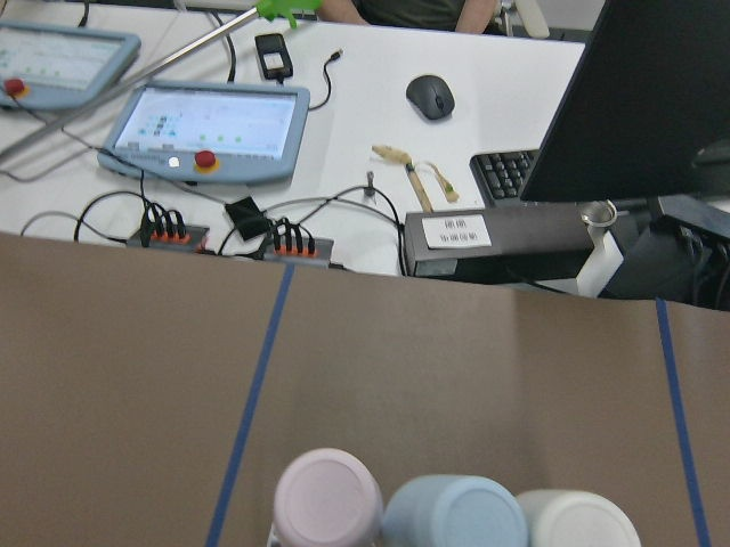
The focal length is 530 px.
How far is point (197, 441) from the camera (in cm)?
47.0
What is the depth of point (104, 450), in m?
0.46
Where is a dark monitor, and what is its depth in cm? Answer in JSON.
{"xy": [645, 105], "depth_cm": 49.2}
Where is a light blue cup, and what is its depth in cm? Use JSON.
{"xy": [437, 509], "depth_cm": 29.0}
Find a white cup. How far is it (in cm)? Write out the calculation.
Location: (564, 517)
Opposite edges: (526, 518), (627, 518)
Span in pixels = 627 - 526 = 101 px
Real span: about 5.5 cm
Depth = focal length * real span / span in pixels = 530 * 5.5 / 101 = 28.9 cm
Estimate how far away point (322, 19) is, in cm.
123.6
